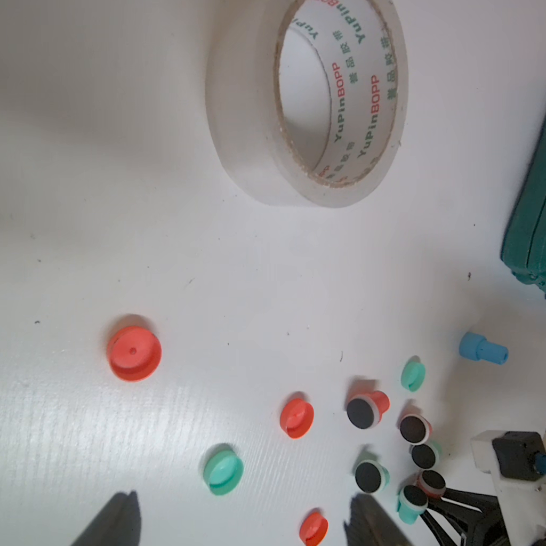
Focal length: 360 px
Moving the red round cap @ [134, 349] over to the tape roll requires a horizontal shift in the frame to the right.
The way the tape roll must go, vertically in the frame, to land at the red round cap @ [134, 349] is down.
